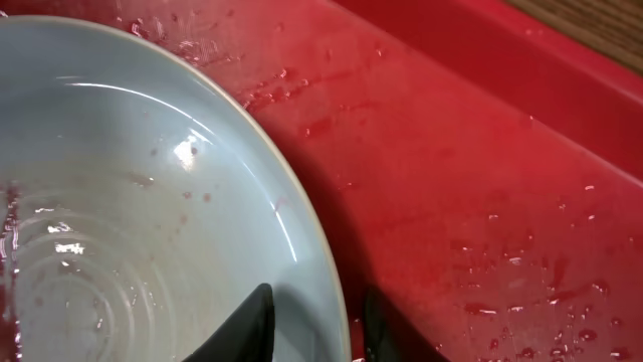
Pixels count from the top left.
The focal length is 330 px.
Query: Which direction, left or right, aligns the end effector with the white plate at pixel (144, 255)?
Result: left
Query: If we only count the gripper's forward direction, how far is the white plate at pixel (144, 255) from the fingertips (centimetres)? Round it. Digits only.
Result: 1
